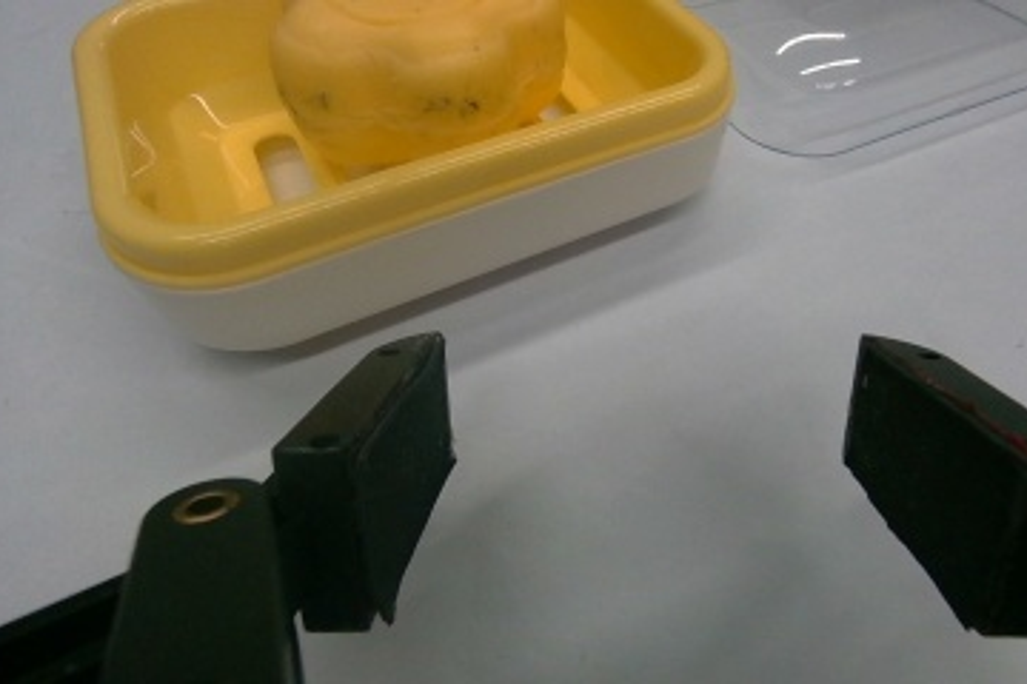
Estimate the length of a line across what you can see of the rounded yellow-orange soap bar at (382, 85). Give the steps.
Real size ≈ 6.0 cm
Edge pixels: (278, 85), (557, 85)
Size in the image = 557 − 278 = 279 px
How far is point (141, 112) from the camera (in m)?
0.135
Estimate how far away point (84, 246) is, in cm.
14.4
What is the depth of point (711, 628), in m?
0.100
